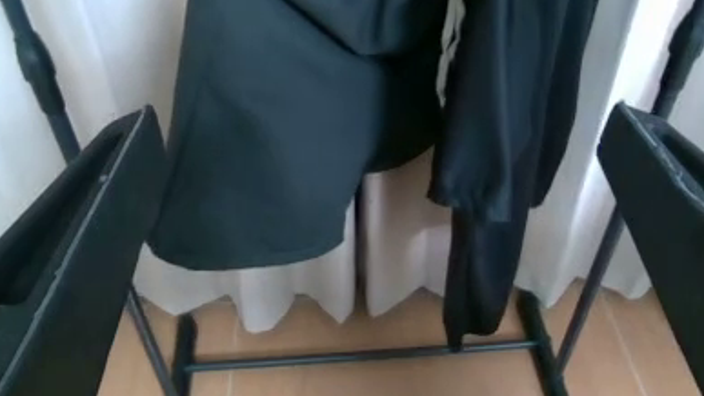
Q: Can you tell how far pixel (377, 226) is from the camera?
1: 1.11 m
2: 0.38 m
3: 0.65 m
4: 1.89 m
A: 1: 1.11 m
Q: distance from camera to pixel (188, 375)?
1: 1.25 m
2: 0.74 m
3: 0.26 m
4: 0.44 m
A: 1: 1.25 m
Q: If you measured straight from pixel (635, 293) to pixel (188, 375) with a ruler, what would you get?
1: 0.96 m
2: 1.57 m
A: 1: 0.96 m
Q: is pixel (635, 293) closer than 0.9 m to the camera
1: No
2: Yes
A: 1: No
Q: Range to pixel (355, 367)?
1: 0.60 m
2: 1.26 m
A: 2: 1.26 m
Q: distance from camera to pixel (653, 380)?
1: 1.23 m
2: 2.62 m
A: 1: 1.23 m
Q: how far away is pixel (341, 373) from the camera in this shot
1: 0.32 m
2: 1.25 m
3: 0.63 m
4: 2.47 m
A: 2: 1.25 m
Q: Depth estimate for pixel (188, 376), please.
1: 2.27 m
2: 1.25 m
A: 2: 1.25 m
